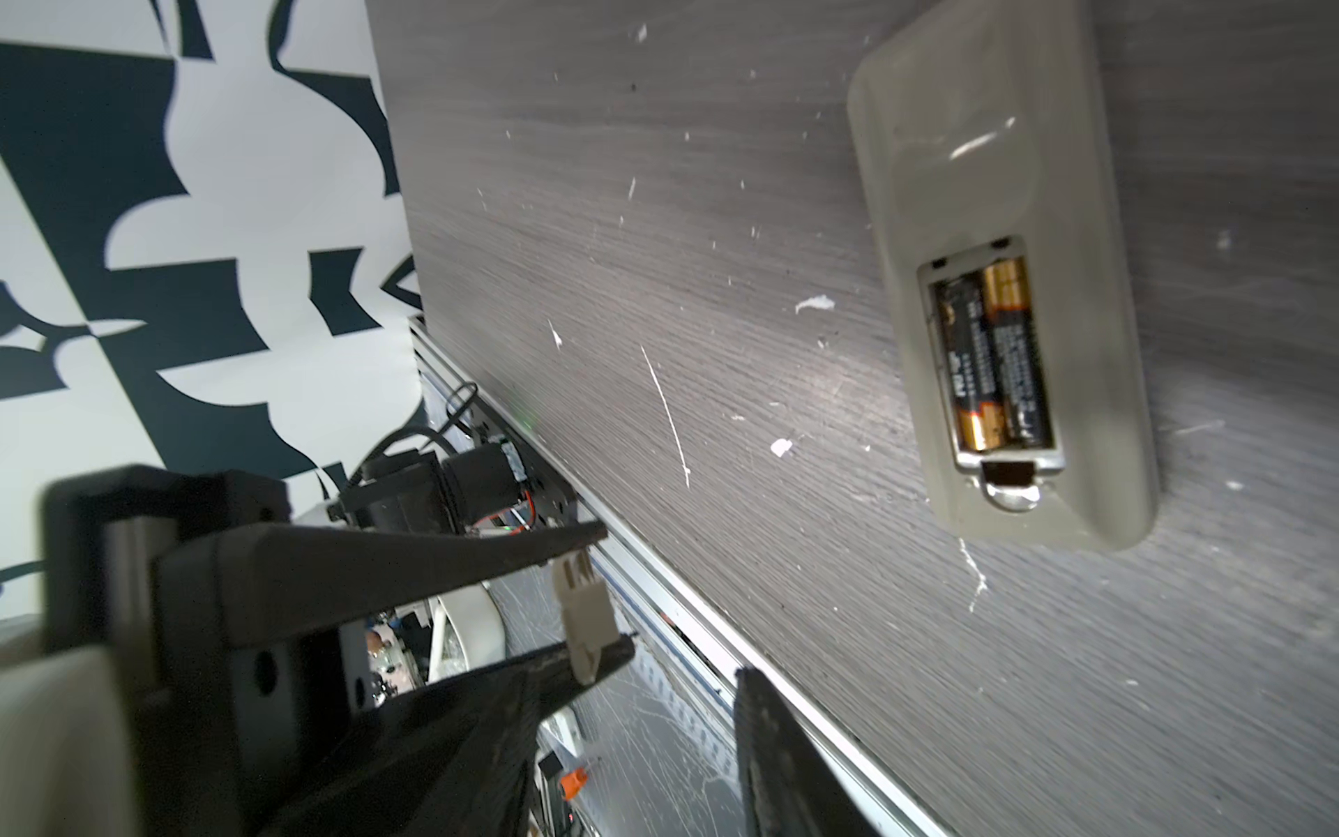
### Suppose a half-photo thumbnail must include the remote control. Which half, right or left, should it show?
right

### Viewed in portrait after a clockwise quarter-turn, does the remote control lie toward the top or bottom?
bottom

